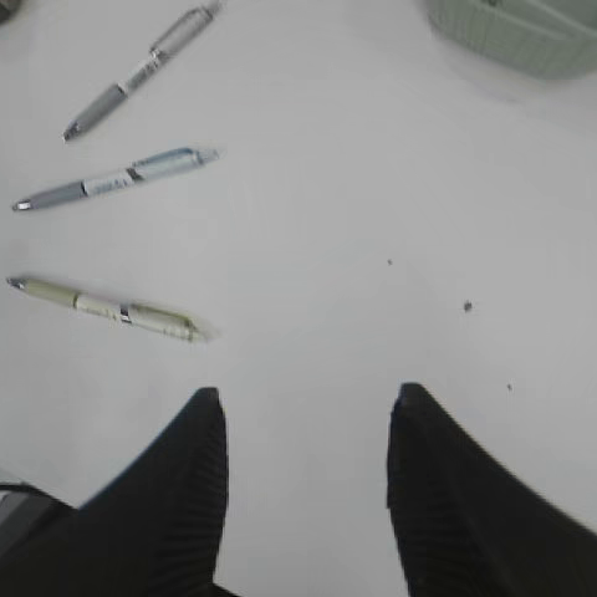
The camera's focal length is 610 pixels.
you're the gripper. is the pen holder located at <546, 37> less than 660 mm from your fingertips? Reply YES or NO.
YES
